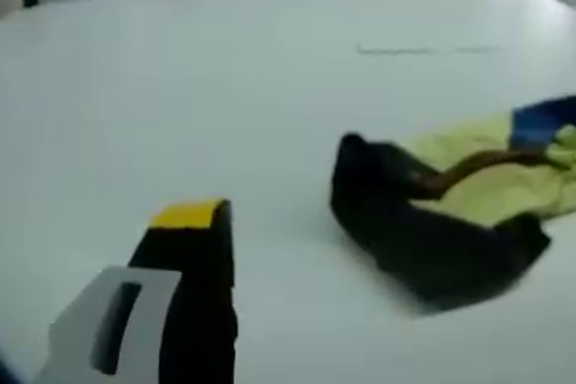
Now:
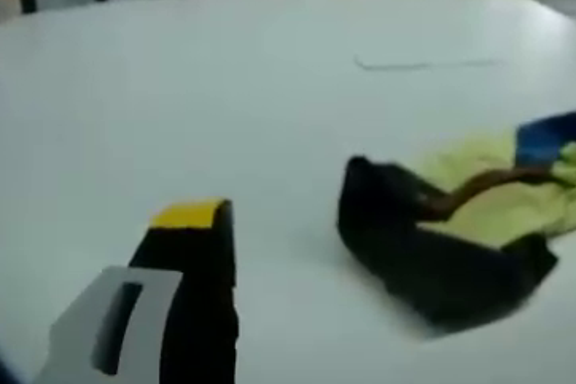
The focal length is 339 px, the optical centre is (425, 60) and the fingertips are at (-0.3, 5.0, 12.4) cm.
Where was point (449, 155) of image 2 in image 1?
[445, 136]
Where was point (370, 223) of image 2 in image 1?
[363, 201]
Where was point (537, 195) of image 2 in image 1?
[531, 176]
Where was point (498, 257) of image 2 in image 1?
[490, 236]
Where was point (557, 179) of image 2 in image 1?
[552, 161]
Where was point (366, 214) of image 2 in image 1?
[360, 192]
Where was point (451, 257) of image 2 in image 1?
[443, 236]
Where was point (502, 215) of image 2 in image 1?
[495, 195]
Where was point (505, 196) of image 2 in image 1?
[498, 177]
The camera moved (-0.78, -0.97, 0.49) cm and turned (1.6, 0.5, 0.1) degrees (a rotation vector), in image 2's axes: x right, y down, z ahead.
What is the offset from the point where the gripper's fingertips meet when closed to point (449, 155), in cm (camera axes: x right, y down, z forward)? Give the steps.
Match in image 1: (445, 136)
Lens distortion: small
Corrected for the turn = (445, 136) rotated by (-1.6, -0.5, -0.1) degrees = (442, 146)
Parallax in y = 146 - 155 = -9 px, too small to triangulate
Depth ≈ 36.5 cm
Right of the camera ≈ 2.6 cm
Down from the camera ≈ 10.5 cm
From the fingertips = (right, down, depth) - fingertips = (2.6, 10.5, 36.5) - (-0.3, 5.0, 12.4) = (2.9, 5.5, 24.1) cm
Would the fingertips close on that exact spot? no
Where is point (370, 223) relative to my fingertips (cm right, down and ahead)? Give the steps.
Match in image 1: (363, 201)
Lens distortion: too large to triangulate
Depth ≈ 24.2 cm
Right of the camera ≈ -4.4 cm
Down from the camera ≈ 12.8 cm
From the fingertips = (right, down, depth) - fingertips = (-4.4, 12.8, 24.2) - (-0.3, 5.0, 12.4) = (-4.1, 7.8, 11.8) cm
Would the fingertips close on that exact spot? no
